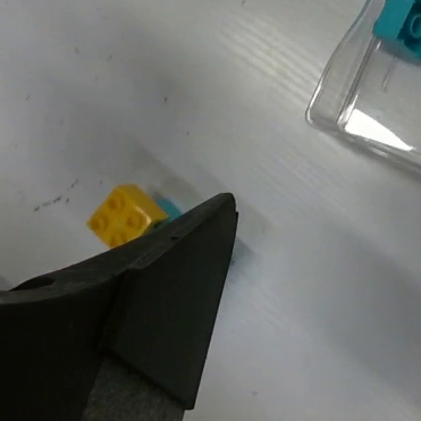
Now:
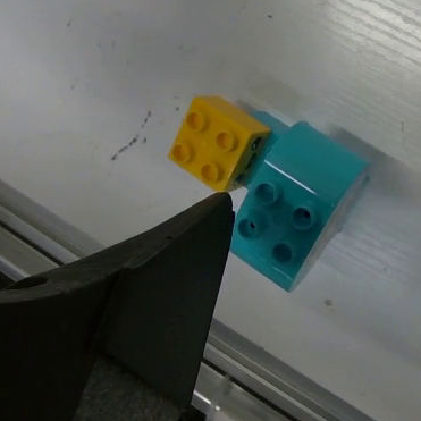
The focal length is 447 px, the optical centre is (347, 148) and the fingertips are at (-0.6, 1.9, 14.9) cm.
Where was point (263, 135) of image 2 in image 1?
[163, 220]
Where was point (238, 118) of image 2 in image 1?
[147, 205]
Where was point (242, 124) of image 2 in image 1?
[148, 210]
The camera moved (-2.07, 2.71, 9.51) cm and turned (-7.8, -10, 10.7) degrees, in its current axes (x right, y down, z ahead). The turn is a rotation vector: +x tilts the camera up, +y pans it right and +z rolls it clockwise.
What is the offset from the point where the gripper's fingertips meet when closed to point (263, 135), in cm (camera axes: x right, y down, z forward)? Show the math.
Match in image 1: (163, 220)
Lens distortion: small
With the camera's turn undone = (163, 220) rotated by (7.8, 10, -10.7) degrees = (260, 180)
Disparity in y = 180 - 135 = 45 px
Pixels from centre = 180 - 148 = 32 px
Depth = (focal length × move down - pixels from centre × move ahead) / disparity = (447 × 2.71 - 32 × 9.51) / 45 = (1211.37 - 304.32) / 45 = 907.05 / 45 = 20.2 cm
Right of the camera = (x - centre x) × depth / focal length = (263 - 347) × 20.2 / 447 = -3.8 cm
Down from the camera = (y - centre y) × depth / focal length = (135 - 148) × 20.2 / 447 = -0.6 cm
From the fingertips = (right, down, depth) - fingertips = (-3.8, -0.6, 20.2) - (-0.6, 1.9, 14.9) = (-3.2, -2.5, 5.3) cm
Is that point where the fingertips would close? no
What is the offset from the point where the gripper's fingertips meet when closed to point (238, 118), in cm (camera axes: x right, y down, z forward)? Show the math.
Match in image 1: (147, 205)
Lens distortion: small
With the camera's turn undone = (147, 205) rotated by (7.8, 10, -10.7) degrees = (244, 169)
Disparity in y = 169 - 118 = 51 px
Pixels from centre = 169 - 148 = 21 px
Depth = (focal length × move down - pixels from centre × move ahead) / disparity = (447 × 2.71 - 21 × 9.51) / 51 = (1211.37 - 199.71) / 51 = 1011.66 / 51 = 19.8 cm
Right of the camera = (x - centre x) × depth / focal length = (238 - 347) × 19.8 / 447 = -4.8 cm
Down from the camera = (y - centre y) × depth / focal length = (118 - 148) × 19.8 / 447 = -1.3 cm
From the fingertips = (right, down, depth) - fingertips = (-4.8, -1.3, 19.8) - (-0.6, 1.9, 14.9) = (-4.2, -3.2, 4.9) cm
Is that point where the fingertips would close? no
